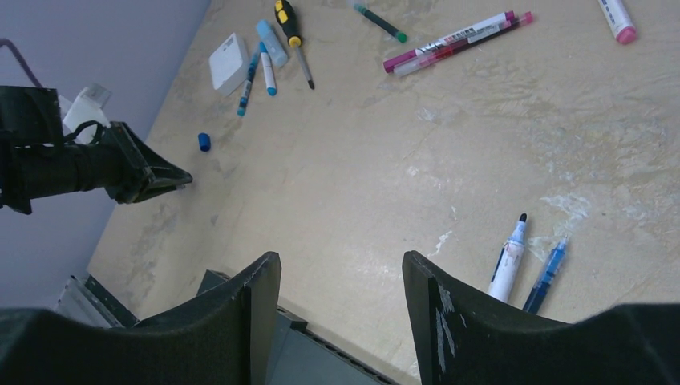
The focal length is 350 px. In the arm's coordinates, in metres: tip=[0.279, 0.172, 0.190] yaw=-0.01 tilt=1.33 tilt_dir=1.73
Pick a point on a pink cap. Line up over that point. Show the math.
Pink cap: at (626, 35)
Where the gripper would land: (463, 311)
Gap right in the picture: about 0.163 m
Gap up in the picture: about 0.192 m
Picture right, in the arm's axes = (cos(yaw), sin(yaw)) = (cos(-0.01), sin(-0.01)) = (1.000, -0.010)
Picture up, in the arm's axes = (-sin(yaw), cos(yaw)) = (0.010, 1.000)
Move = gap right * picture right + gap up * picture up = 0.163 * (1.000, -0.010) + 0.192 * (0.010, 1.000) = (0.165, 0.190) m
Target = tip + move = (0.279, 0.172) + (0.165, 0.190) = (0.444, 0.362) m
Distance to move = sqrt(0.165^2 + 0.190^2) = 0.252 m
Lined up before moving (within 0.02 m)? 0.252 >= 0.02, so no
